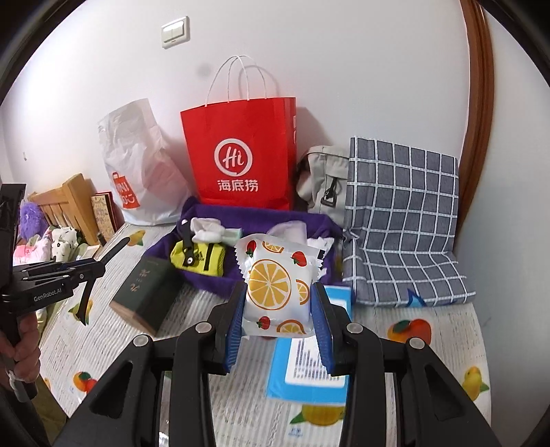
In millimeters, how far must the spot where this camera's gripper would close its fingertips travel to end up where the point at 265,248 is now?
29

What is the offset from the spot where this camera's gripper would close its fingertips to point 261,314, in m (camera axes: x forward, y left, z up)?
(-0.024, 0.010, -0.006)

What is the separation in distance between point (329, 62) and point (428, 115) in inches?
10.99

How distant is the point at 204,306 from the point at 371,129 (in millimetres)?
527

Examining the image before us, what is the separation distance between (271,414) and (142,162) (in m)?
0.506

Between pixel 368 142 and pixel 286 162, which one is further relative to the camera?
pixel 286 162

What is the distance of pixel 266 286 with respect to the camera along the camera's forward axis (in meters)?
0.113

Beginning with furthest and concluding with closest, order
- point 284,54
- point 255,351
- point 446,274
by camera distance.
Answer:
point 284,54, point 446,274, point 255,351

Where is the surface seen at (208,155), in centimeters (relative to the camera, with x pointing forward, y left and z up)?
(42.0, 15.6, 17.1)

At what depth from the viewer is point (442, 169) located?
0.325 meters

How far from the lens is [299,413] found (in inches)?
7.52

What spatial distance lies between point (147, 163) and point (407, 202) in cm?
54.6

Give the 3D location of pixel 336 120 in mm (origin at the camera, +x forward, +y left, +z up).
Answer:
(443, -135, 271)

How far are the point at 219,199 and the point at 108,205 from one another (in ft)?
2.080

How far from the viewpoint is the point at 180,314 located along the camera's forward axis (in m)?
0.310

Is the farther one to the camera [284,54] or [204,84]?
[204,84]

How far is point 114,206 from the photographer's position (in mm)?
729

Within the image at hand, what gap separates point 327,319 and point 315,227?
0.355 meters

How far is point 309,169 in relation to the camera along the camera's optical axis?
1.535 feet

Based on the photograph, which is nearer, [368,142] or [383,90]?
[368,142]

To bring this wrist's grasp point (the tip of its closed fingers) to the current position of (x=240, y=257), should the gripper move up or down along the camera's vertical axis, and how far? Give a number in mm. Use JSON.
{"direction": "up", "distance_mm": 22}

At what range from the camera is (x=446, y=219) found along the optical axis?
1.131 ft

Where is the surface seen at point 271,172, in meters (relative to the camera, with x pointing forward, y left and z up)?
(0.423, 0.018, 0.127)

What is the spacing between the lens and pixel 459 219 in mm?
461

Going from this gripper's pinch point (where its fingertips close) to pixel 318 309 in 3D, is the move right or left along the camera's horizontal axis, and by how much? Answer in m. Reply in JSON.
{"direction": "right", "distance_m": 0.017}

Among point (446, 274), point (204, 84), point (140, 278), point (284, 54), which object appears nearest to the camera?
point (140, 278)

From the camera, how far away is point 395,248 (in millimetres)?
383
